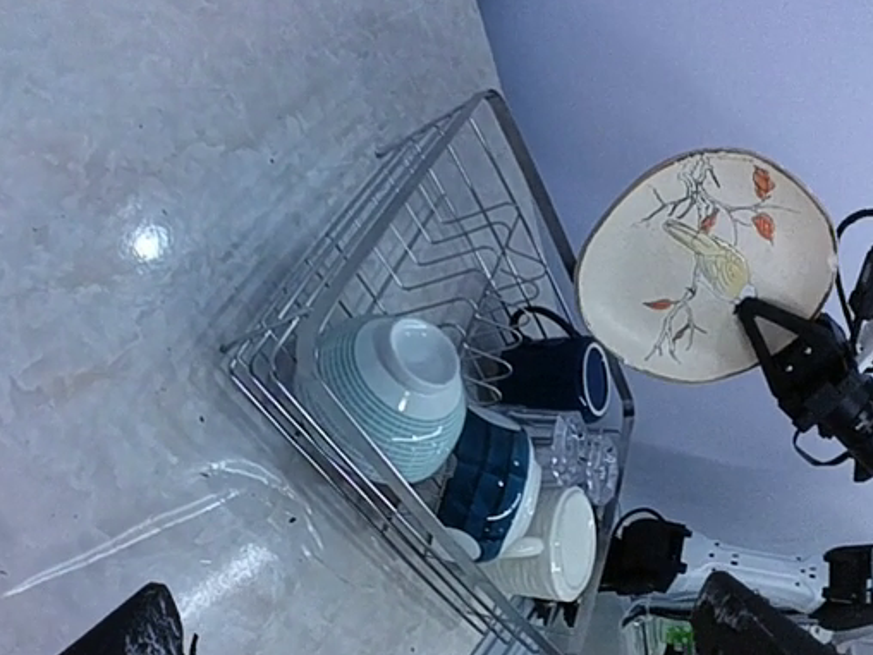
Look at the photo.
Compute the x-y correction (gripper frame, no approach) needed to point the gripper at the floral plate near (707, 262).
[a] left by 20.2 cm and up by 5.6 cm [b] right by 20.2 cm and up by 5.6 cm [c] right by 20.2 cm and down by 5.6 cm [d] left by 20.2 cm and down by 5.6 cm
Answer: c
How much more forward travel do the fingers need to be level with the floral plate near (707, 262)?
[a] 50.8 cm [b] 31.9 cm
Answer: b
